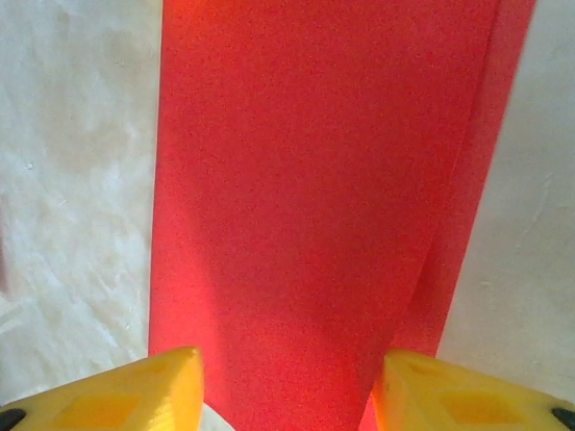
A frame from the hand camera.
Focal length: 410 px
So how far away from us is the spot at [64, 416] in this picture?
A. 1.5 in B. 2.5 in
B
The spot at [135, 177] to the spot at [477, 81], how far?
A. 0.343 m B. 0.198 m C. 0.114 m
C
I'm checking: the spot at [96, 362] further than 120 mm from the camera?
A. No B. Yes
B
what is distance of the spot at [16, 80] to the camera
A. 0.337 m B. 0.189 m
B
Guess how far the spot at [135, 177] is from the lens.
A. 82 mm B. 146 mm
B
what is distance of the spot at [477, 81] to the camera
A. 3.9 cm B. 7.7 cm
B
